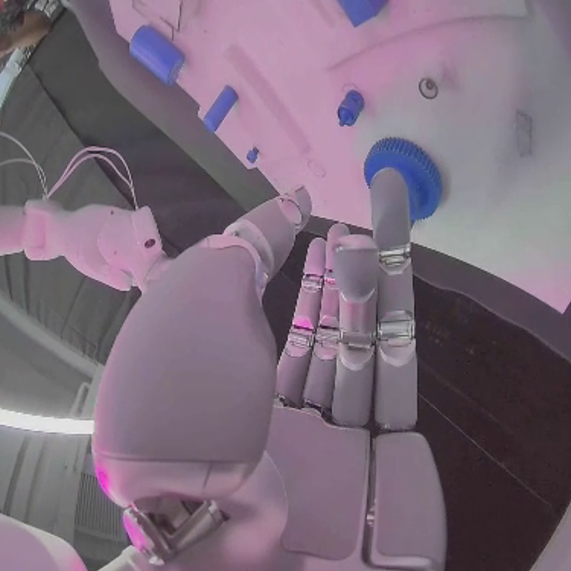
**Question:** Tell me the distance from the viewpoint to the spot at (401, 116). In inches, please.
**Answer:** 4.1 inches

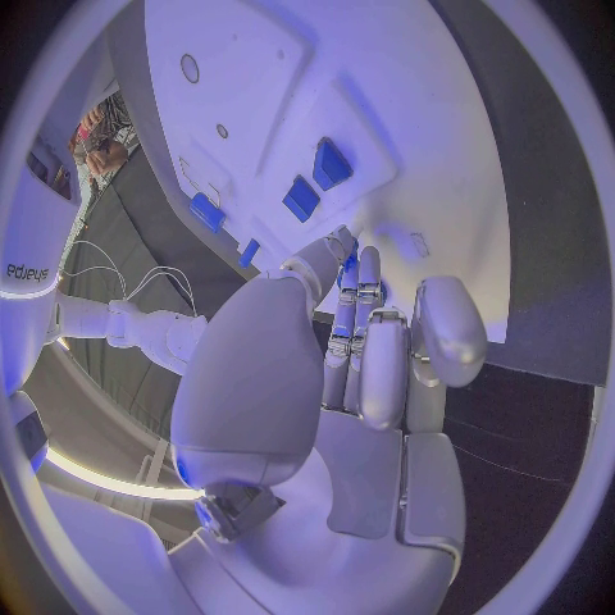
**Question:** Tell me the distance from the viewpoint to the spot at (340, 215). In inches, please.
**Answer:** 5.3 inches

